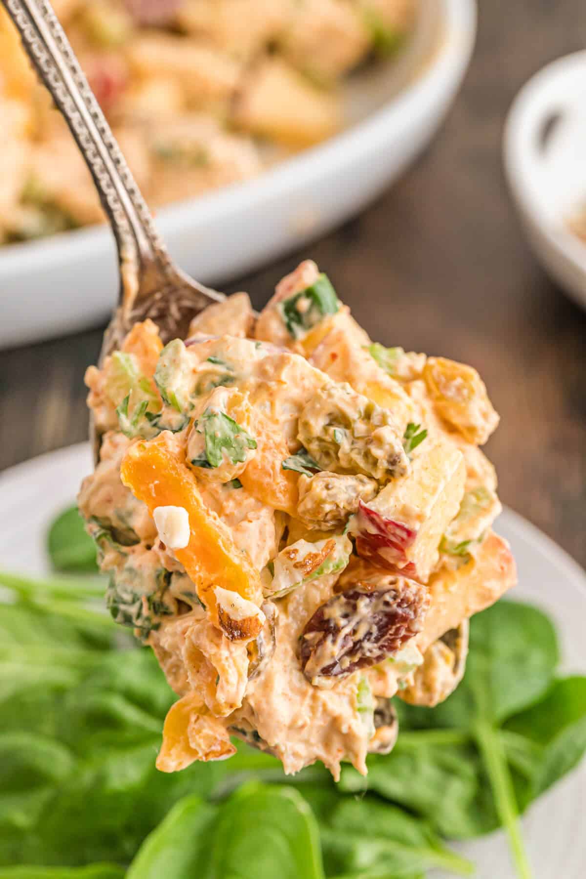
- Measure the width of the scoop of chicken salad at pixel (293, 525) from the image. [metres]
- About 0.05 m.
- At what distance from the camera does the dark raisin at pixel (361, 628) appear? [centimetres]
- About 18 cm.
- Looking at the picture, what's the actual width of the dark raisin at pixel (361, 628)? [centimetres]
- About 1 cm.
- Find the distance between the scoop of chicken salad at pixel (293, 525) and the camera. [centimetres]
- About 19 cm.
